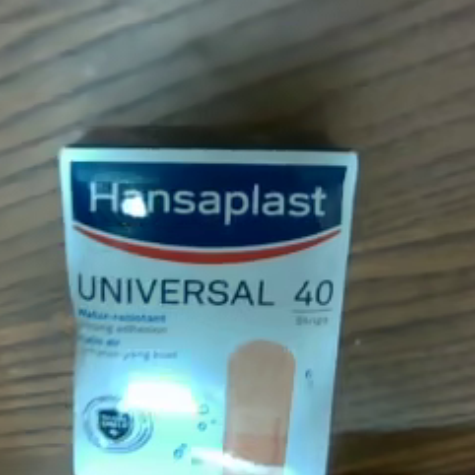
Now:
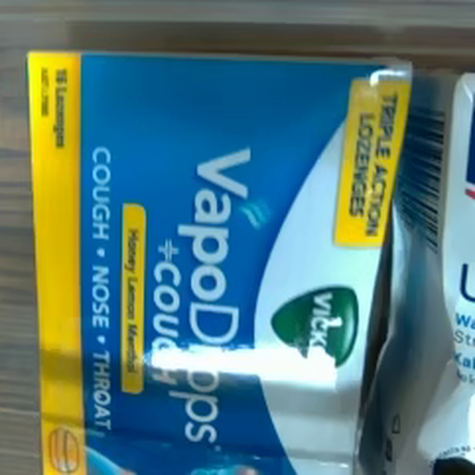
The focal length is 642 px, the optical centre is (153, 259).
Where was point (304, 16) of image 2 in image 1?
out of view
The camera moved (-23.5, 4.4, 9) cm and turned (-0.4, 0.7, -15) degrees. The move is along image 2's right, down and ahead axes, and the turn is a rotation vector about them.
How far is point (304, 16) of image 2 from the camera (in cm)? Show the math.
Same point in image 1: out of view, so can't triangulate
Estimated depth ≈ 16.0 cm
